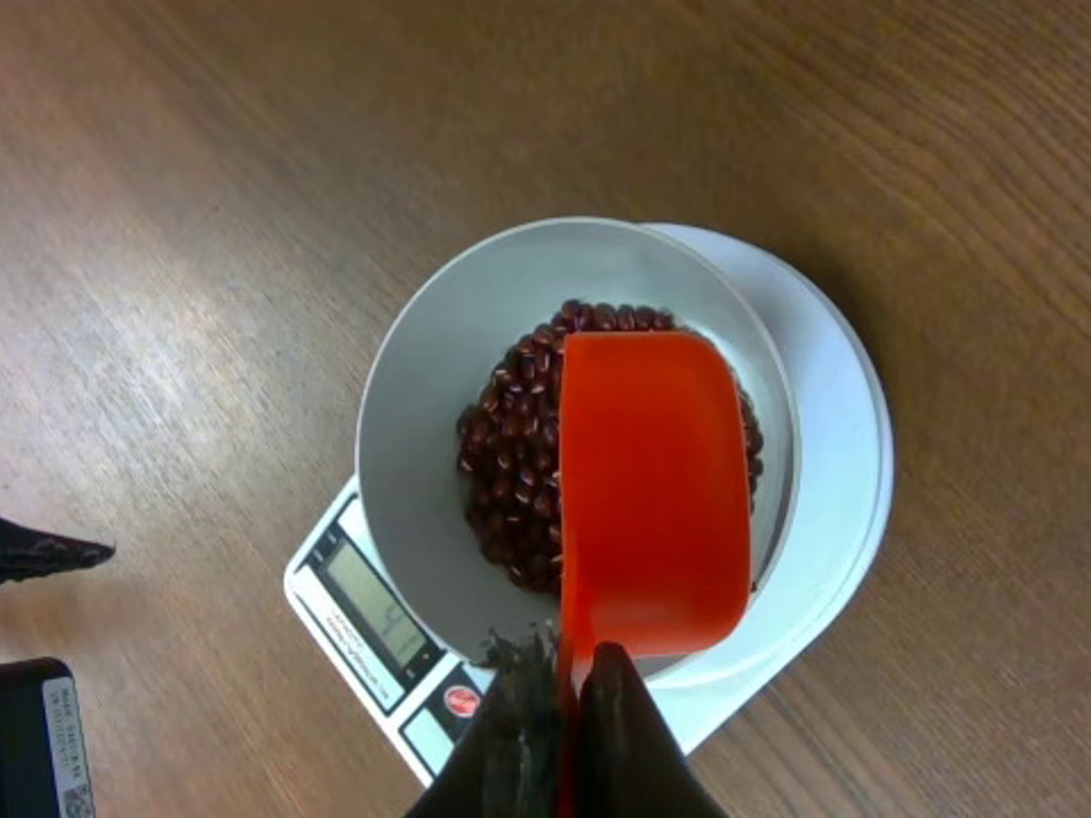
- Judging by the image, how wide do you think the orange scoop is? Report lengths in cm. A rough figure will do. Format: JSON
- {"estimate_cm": 3}
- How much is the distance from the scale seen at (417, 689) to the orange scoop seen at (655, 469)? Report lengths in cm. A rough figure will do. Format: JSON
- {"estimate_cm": 20}
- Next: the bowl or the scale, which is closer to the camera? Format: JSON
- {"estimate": "bowl"}
